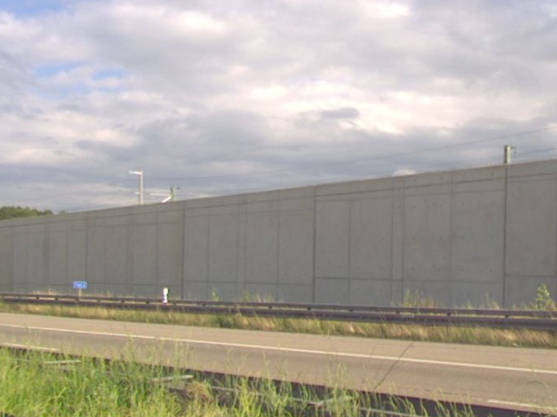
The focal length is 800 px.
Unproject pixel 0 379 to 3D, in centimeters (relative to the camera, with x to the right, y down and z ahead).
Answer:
(-248, 153, 765)

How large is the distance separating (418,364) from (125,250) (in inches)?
1335

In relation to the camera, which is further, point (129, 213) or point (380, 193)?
point (129, 213)

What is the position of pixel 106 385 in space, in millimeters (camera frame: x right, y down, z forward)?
(-1314, 1348, 6436)

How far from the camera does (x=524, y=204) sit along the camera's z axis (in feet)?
89.9

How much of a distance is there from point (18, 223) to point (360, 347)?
4184 cm

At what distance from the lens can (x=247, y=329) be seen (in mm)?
28589

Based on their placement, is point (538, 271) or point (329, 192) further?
point (329, 192)

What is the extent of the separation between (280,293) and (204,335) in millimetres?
10629

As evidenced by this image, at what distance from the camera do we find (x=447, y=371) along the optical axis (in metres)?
14.1

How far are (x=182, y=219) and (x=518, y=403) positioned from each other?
34.2 metres

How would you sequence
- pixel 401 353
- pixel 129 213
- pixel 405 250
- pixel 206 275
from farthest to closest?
pixel 129 213, pixel 206 275, pixel 405 250, pixel 401 353

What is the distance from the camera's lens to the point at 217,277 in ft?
133

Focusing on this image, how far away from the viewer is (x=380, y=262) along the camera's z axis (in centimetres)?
3242

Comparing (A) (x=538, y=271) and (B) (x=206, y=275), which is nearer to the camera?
(A) (x=538, y=271)

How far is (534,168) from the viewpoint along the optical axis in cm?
2715

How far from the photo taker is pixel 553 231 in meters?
26.4

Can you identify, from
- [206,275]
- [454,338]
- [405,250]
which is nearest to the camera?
[454,338]

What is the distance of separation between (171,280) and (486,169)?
20464 mm

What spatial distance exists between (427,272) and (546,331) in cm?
1074

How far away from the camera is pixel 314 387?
11.7 meters

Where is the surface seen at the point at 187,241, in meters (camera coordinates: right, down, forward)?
(-4.58, 1.74, 42.77)

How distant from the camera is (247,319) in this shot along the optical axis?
29.3 metres
